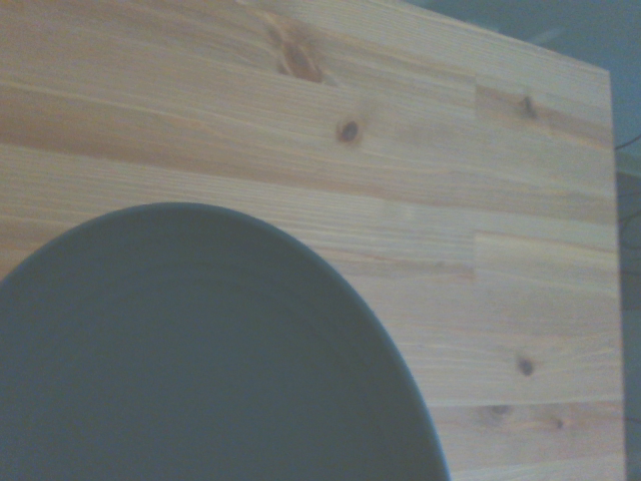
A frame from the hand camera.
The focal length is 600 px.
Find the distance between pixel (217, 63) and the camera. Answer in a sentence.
The distance from the camera to pixel (217, 63) comes out to 0.409 m.

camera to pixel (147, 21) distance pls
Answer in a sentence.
In camera coordinates, pixel (147, 21) has a depth of 0.390 m.

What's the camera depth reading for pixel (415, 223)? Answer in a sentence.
From the viewpoint of this photo, pixel (415, 223) is 0.469 m away.

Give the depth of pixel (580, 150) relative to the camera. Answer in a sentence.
The range from the camera to pixel (580, 150) is 0.578 m.

